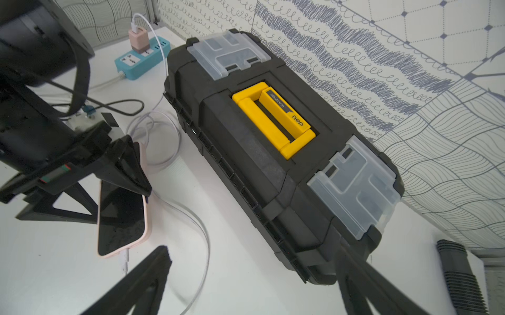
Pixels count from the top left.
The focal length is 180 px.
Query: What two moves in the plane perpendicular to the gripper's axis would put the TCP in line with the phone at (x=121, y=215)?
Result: 18.0 centimeters to the left; 9.3 centimeters down
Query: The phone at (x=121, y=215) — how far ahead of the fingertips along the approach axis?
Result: 12.1 centimeters
